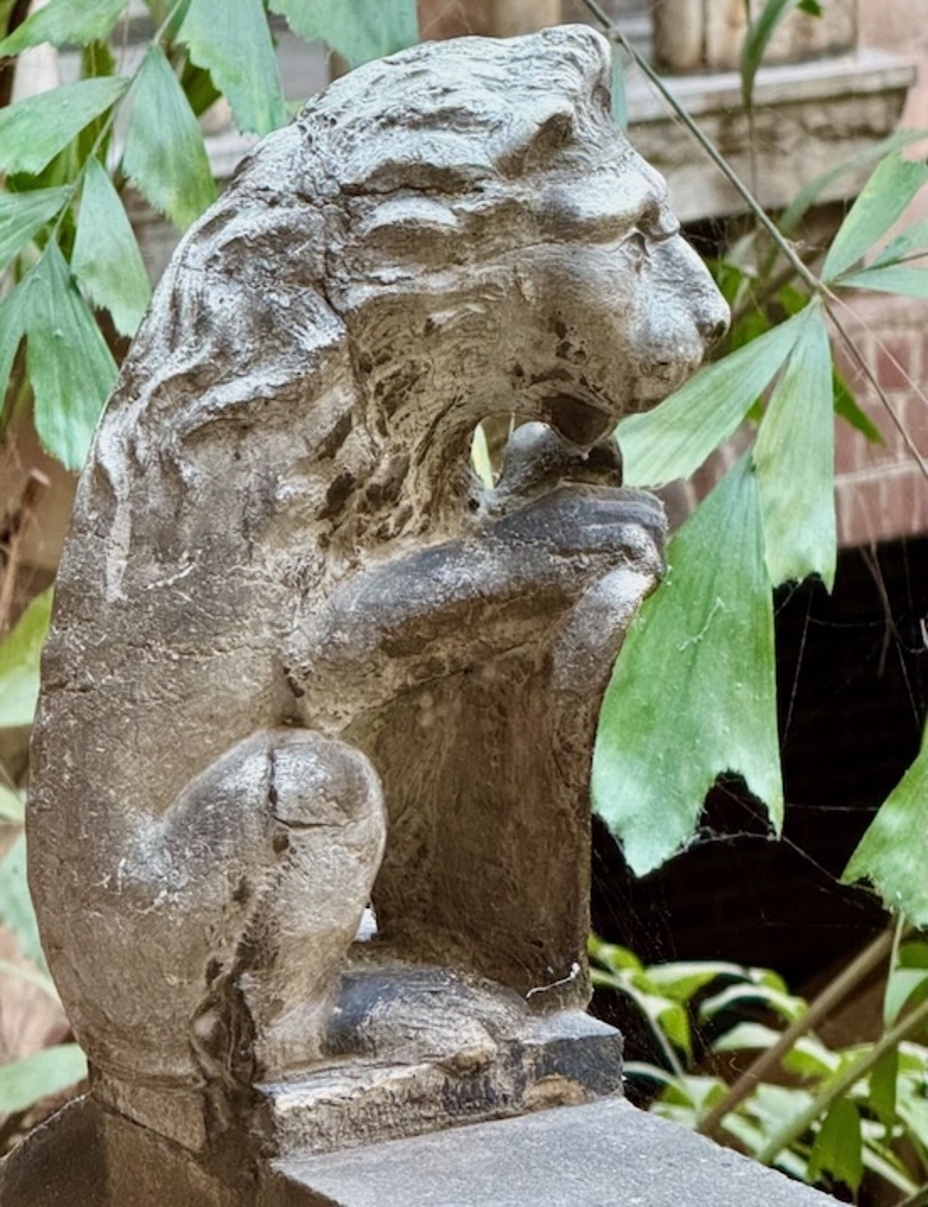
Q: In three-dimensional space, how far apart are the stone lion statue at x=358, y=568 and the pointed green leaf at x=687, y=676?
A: roughly 27 cm
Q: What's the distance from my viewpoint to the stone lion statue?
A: It's 132 cm away.
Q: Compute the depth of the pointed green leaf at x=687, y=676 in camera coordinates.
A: Its depth is about 154 cm.
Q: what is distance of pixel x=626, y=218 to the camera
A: Pixel x=626, y=218 sits about 130 cm away.
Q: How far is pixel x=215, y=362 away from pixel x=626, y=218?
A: Estimated: 18 cm.
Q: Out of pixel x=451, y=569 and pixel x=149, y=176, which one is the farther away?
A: It's pixel x=149, y=176.
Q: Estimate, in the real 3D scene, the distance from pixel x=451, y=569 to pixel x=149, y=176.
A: Looks like 40 cm.
